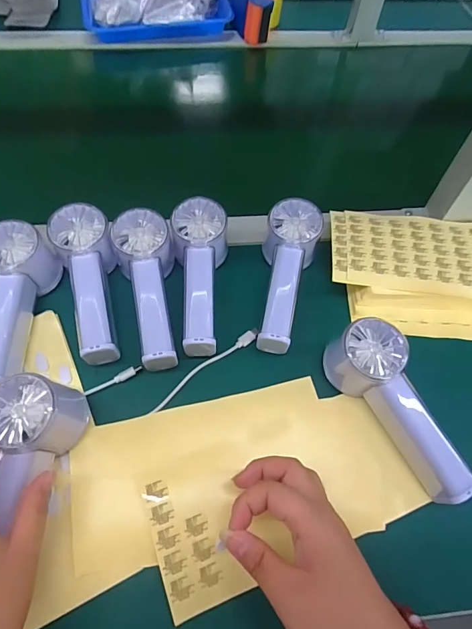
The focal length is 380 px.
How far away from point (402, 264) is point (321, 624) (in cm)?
31.0

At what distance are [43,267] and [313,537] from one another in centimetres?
32.8

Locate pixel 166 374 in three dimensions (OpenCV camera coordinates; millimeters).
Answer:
(-65, 56, 357)

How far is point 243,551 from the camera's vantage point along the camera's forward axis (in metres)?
0.242

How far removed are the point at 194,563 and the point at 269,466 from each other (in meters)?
0.091

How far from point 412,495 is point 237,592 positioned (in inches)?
6.12

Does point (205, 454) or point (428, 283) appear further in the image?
point (428, 283)

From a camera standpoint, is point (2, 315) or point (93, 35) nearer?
point (2, 315)

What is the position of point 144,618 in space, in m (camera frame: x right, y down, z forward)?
(-0.065, 0.216, 0.271)

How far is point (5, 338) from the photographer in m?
0.332

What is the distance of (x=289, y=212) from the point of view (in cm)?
38.3

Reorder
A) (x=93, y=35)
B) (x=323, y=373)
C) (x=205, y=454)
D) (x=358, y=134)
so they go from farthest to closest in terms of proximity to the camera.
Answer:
(x=358, y=134)
(x=93, y=35)
(x=323, y=373)
(x=205, y=454)

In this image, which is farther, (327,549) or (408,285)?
(408,285)

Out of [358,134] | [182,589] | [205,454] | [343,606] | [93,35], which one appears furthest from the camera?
[358,134]

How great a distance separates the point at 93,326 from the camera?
335 mm

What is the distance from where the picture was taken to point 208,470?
1.029 feet

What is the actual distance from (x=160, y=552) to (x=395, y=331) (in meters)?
0.253

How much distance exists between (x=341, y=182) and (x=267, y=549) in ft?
3.187

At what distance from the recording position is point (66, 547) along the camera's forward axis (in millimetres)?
283

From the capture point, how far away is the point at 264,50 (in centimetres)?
66.7

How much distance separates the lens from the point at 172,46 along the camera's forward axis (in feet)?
2.220

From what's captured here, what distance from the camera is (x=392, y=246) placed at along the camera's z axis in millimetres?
400

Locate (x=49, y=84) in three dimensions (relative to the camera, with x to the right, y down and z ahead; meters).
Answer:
(-0.337, -0.414, 0.688)
